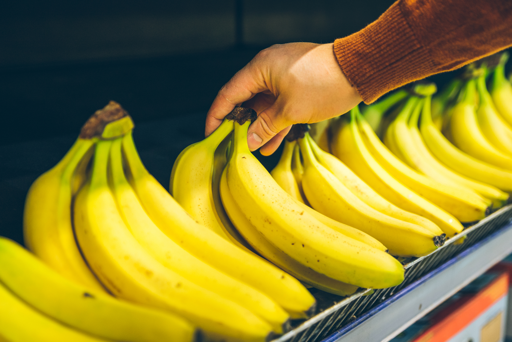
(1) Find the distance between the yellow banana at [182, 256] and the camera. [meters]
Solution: 0.321 meters
